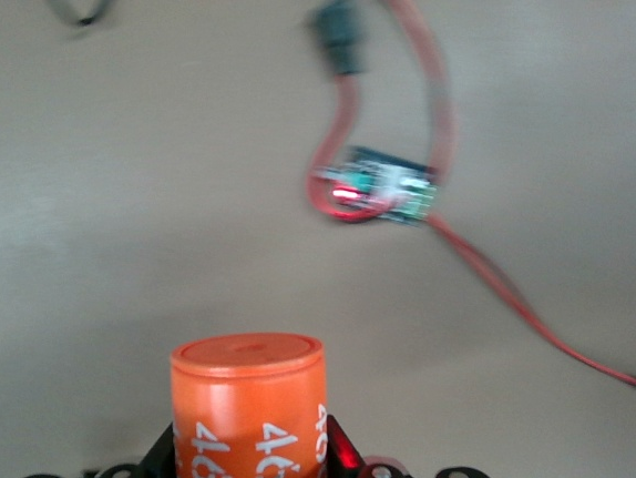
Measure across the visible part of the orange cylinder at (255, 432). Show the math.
True size ≈ 4.2 cm
Opposite edges: (175, 435), (324, 431)
Size in the image = √((324 − 175)² + (435 − 431)²) = 149 px
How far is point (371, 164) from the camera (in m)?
0.243
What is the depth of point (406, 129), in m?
0.248
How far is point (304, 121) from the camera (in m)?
0.246
